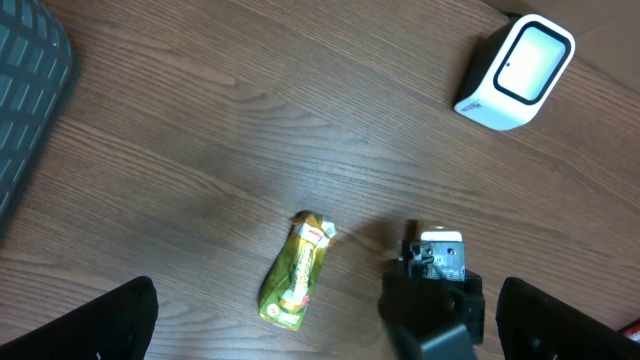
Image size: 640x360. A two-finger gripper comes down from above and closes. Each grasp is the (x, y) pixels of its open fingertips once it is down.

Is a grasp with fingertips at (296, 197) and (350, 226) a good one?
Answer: No

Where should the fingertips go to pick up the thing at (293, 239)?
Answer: [[272, 256], [324, 275]]

